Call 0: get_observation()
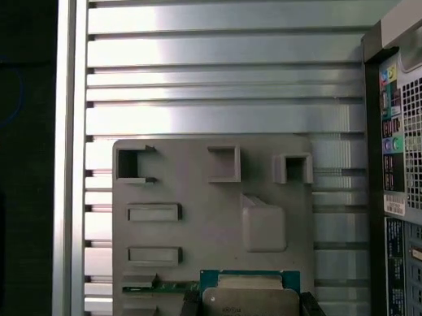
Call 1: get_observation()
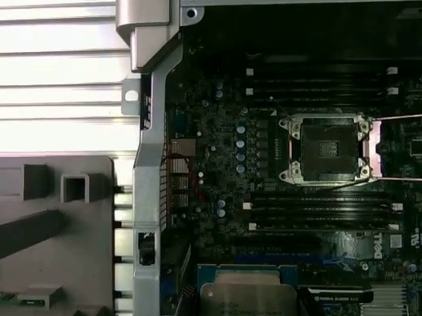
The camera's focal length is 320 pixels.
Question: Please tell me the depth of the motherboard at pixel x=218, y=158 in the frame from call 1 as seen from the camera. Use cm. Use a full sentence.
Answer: The motherboard at pixel x=218, y=158 in the frame from call 1 appears at a camera distance of 34cm.

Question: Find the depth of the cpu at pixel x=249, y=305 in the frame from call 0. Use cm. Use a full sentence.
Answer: The camera sees the cpu at pixel x=249, y=305 in the frame from call 0 at a depth of 13cm.

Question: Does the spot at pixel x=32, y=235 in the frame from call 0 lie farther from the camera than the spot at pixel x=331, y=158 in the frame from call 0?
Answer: yes

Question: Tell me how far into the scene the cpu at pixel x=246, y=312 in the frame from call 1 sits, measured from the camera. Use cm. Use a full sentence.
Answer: The depth of the cpu at pixel x=246, y=312 in the frame from call 1 is 13cm.

